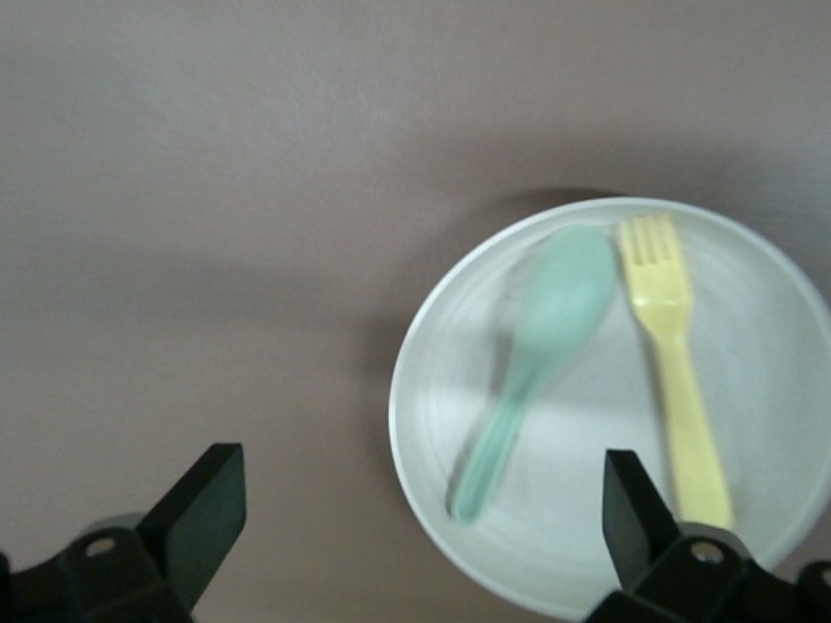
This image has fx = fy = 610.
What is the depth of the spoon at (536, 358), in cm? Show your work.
Actual span: about 15.5 cm
Endpoints: (464, 522), (595, 226)
Span in pixels = sqrt((595 - 464)^2 + (522 - 226)^2) = 324 px
Distance = focal length * actual span / span in pixels = 610 * 15.5 / 324 = 29.2 cm
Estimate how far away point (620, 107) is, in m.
0.272
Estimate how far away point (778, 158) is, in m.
0.275
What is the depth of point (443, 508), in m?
0.290
